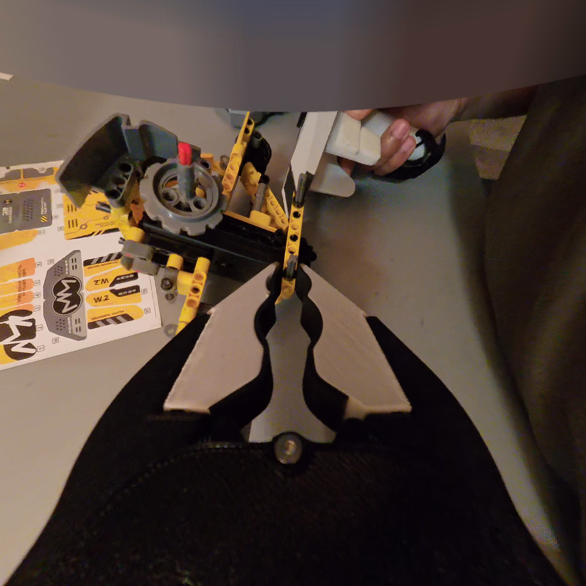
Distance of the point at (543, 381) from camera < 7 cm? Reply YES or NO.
NO

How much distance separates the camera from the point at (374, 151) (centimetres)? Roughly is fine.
17 cm

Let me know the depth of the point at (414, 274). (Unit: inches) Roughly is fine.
10 in

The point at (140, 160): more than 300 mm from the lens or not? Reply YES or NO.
NO

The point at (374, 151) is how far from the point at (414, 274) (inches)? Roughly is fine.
5 in

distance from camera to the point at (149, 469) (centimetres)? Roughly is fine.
5 cm

